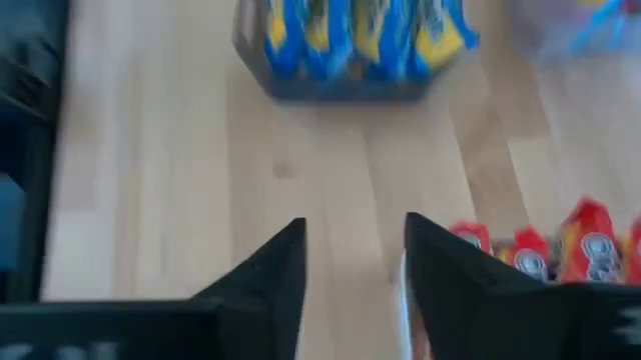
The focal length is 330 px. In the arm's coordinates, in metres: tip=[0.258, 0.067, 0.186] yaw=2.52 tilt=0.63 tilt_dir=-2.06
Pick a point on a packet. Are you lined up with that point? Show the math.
Packet: pixel (331, 46)
Where the gripper would land if lowered vertically: (350, 255)
Gap right in the picture ~ -0.012 m
Gap up in the picture ~ 0.156 m
Picture right, in the arm's axes = (cos(yaw), sin(yaw)) = (cos(2.52), sin(2.52)) = (-0.813, 0.582)
Picture up, in the arm's axes = (-sin(yaw), cos(yaw)) = (-0.582, -0.813)
Move = gap right * picture right + gap up * picture up = -0.012 * (-0.813, 0.582) + 0.156 * (-0.582, -0.813) = (-0.081, -0.134) m
Target = tip + move = (0.258, 0.067) + (-0.081, -0.134) = (0.177, -0.067) m
Length of the move = sqrt((-0.081)**2 + (-0.134)**2) = 0.157 m
Lined up (within 0.02 m)? 0.157 >= 0.02, so no
